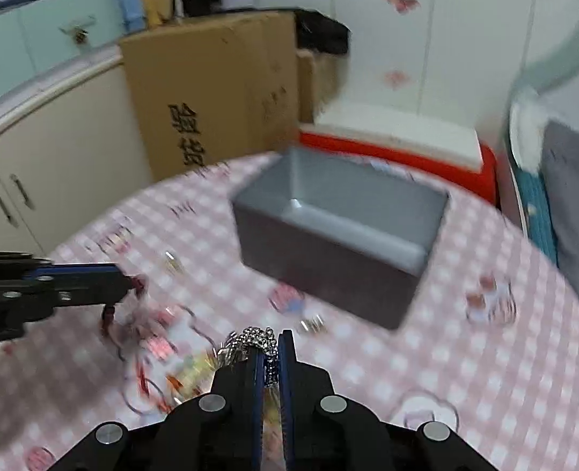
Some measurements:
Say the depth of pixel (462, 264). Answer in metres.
Approx. 0.266 metres
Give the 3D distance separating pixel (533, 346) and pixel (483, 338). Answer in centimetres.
Approx. 5.1 centimetres
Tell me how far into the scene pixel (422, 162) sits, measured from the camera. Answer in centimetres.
Approx. 106.7 centimetres
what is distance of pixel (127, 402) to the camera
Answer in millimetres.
Approx. 184 millimetres
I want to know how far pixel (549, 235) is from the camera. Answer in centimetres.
Approx. 67.4 centimetres
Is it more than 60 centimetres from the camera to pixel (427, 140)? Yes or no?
Yes
